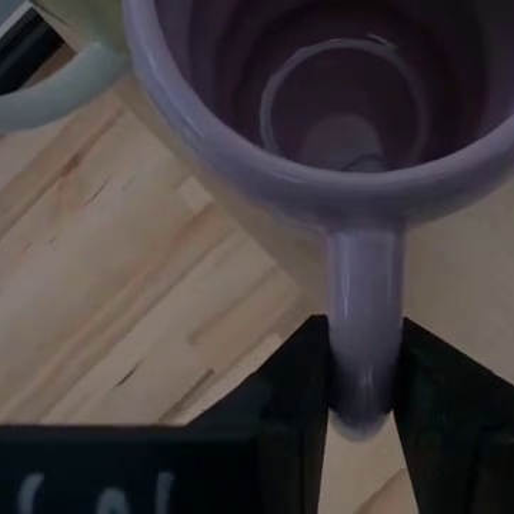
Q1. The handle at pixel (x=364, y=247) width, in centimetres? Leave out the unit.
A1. 1.3

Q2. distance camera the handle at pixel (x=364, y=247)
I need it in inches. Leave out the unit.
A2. 3.3

